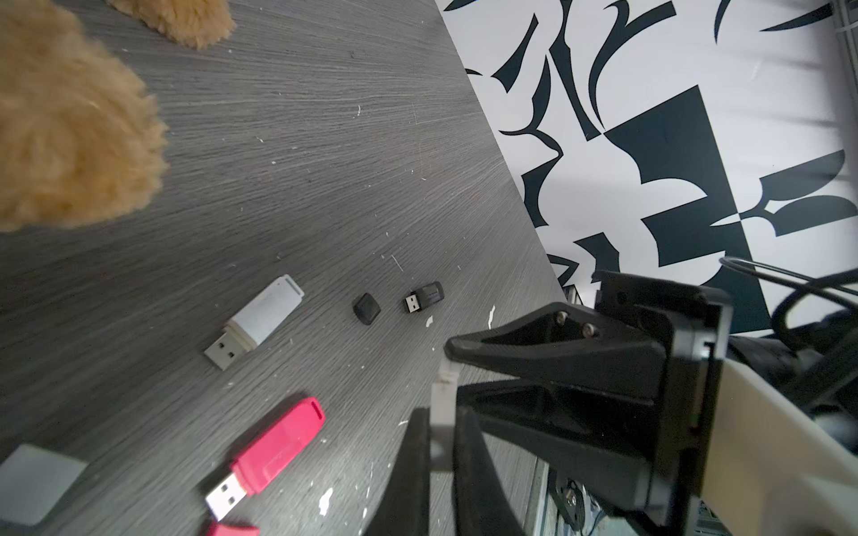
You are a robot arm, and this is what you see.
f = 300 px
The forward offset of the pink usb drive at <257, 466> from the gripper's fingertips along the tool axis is 1.9 centimetres.
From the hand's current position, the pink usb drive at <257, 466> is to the left.
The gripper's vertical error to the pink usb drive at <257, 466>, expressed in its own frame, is 5.2 centimetres down.
